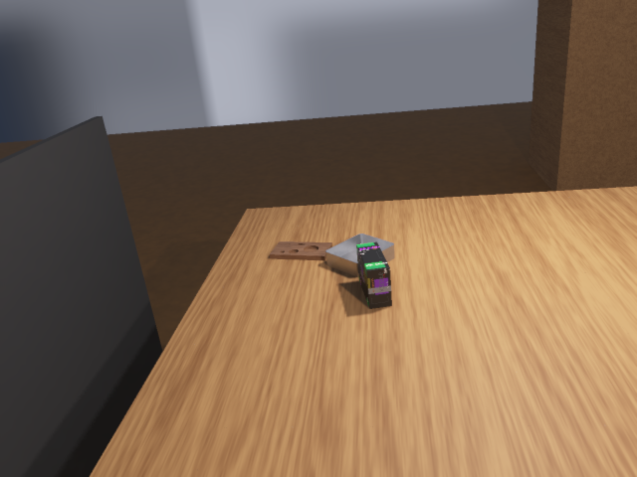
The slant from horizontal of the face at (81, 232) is 90°.
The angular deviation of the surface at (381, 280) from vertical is 0°.
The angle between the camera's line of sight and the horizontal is 24°.
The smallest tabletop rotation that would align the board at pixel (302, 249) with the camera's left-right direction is 15°.
